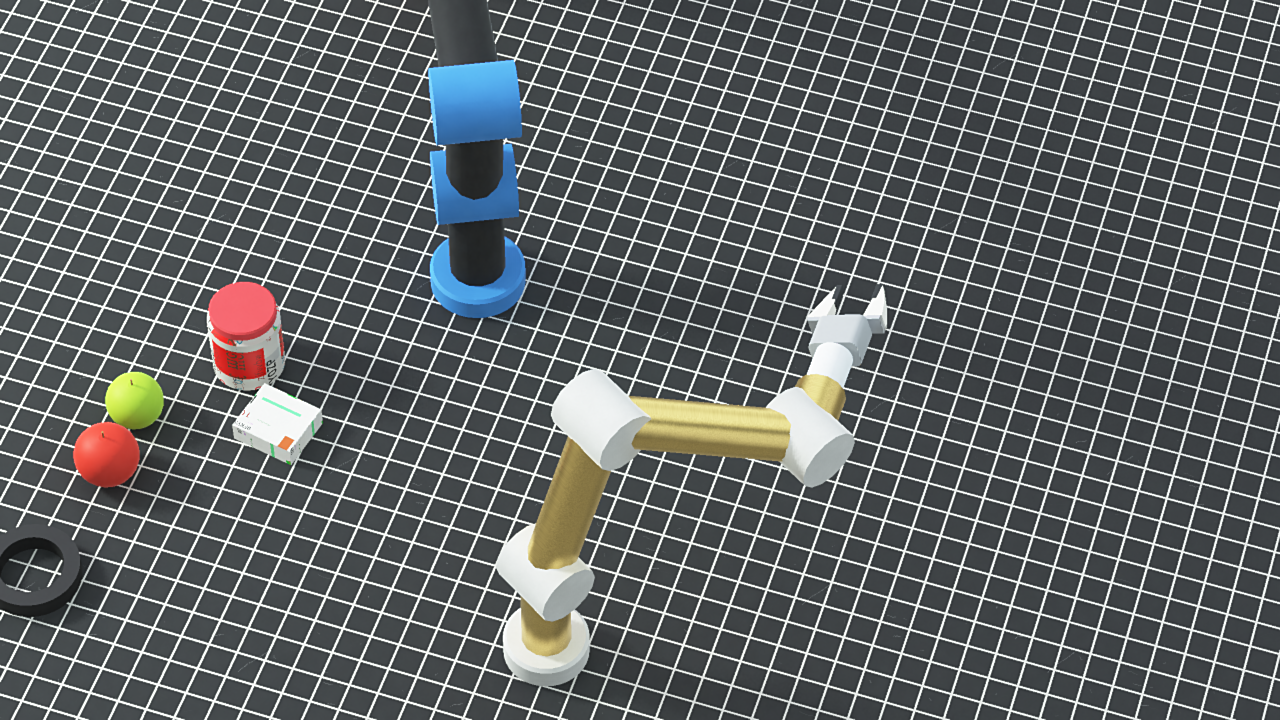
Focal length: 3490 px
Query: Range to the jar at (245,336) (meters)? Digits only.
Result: 4.11
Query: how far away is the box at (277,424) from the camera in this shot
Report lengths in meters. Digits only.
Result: 4.13
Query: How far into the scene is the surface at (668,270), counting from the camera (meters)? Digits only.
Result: 4.32
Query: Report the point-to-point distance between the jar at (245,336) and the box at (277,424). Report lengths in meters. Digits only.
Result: 0.11
